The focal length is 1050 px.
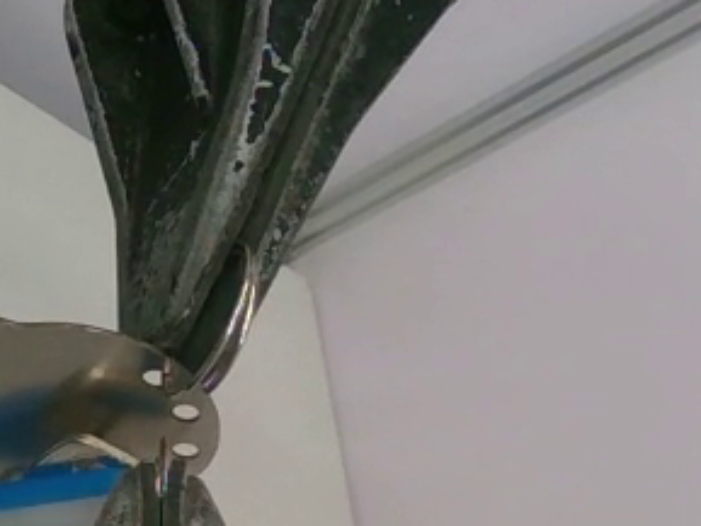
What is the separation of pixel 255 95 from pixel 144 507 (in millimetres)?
60

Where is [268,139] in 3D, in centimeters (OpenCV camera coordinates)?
(-1.2, -1.7, 14.9)

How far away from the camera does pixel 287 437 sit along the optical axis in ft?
2.872

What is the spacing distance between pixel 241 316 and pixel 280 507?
697 mm

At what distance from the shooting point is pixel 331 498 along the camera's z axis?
2.936ft

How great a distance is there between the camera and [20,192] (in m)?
0.715

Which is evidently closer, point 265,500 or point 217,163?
point 217,163

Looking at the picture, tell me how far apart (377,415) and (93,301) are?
32.0 cm

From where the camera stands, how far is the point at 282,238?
0.153 metres

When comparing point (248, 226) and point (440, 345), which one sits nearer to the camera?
point (248, 226)

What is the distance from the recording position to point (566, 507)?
32.45 inches

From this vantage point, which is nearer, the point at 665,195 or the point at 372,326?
the point at 665,195

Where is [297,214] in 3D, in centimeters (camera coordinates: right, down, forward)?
(-0.8, -0.7, 15.4)

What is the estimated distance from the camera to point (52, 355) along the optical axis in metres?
0.143

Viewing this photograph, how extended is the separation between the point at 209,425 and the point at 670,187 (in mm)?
783

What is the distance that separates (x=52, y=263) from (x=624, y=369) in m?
0.442

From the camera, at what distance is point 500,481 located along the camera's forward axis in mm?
860

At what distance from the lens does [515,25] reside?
914 millimetres

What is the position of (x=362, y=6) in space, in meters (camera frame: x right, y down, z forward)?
(0.001, -0.036, 0.154)

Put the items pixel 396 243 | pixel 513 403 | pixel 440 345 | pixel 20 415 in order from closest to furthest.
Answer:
1. pixel 20 415
2. pixel 513 403
3. pixel 440 345
4. pixel 396 243

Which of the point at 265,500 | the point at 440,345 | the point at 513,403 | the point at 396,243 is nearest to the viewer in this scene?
the point at 265,500

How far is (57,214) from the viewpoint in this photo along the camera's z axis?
741 mm

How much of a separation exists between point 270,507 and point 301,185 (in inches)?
27.12
